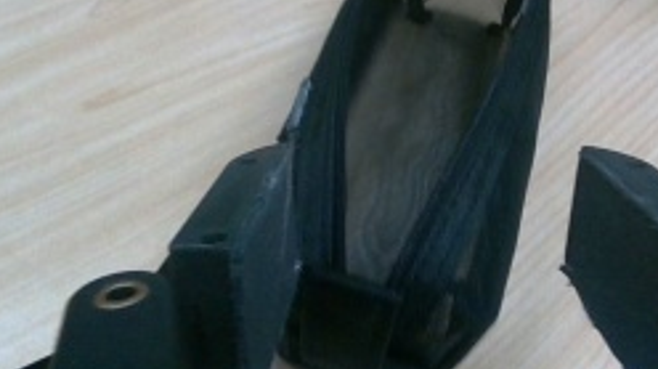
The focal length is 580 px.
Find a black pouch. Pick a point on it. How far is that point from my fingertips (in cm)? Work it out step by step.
Where the fingertips would meet: at (431, 211), depth ~ 11.4 cm
Black pouch: at (412, 126), depth ~ 25.1 cm
Ahead = object depth - fingertip depth = 25.1 - 11.4 = 13.7 cm
Right of the fingertips ~ 0.4 cm
Down from the fingertips ~ -2.8 cm
Total distance = sqrt(ahead**2 + right**2 + down**2) = sqrt(13.7**2 + 0.4**2 + (-2.8)**2) = 14.0 cm
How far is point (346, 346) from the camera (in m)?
0.140
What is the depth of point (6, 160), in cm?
21.9
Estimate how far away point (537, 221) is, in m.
0.229
